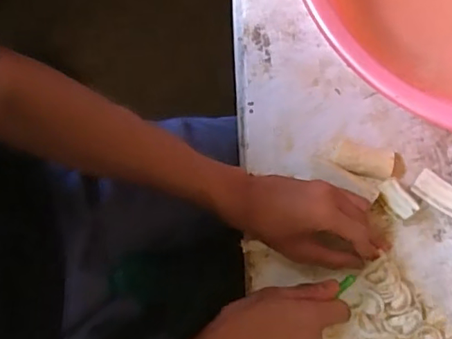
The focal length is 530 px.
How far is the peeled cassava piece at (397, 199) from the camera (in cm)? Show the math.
Edges: (381, 182), (413, 217)
True span ≈ 4.6 cm
Span in pixels = sqrt((413 - 381)^2 + (217 - 182)^2) = 47 px
Distance = focal length * true span / span in pixels = 530 * 4.6 / 47 = 51.9 cm
